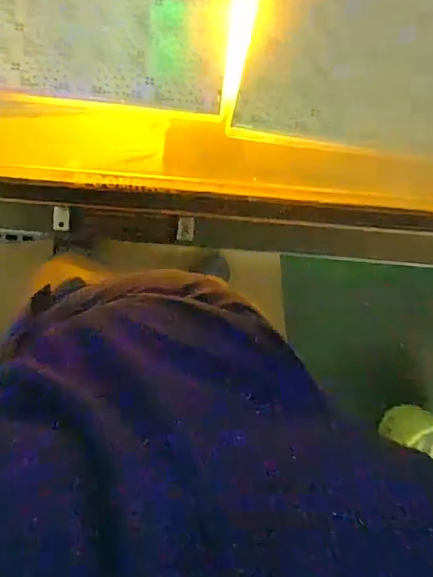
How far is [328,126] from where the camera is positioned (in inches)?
23.32

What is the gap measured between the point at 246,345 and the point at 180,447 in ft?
0.349

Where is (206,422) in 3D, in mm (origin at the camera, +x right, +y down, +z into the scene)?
(-10, 118, 462)

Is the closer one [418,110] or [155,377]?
[155,377]

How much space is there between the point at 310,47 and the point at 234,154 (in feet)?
0.536

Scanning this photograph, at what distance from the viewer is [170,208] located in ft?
2.155

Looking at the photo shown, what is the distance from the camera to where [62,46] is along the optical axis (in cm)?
58.6

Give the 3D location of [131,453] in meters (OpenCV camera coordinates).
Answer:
(-0.077, 0.145, 0.453)

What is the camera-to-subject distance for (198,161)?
2.103ft

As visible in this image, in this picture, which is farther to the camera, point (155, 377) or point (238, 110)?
point (238, 110)

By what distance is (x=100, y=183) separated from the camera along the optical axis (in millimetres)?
624

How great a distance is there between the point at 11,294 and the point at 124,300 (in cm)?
27.7

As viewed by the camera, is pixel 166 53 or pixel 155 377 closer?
pixel 155 377

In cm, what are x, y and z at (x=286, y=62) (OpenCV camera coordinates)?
(8.9, -28.3, 58.9)

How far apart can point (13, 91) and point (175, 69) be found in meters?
0.216

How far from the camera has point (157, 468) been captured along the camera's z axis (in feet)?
1.487

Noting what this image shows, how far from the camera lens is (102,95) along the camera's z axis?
1.979 ft

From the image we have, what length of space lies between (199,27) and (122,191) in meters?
0.238

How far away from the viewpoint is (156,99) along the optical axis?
2.011 ft

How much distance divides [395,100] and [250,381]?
1.270ft

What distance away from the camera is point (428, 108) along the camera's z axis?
22.85 inches
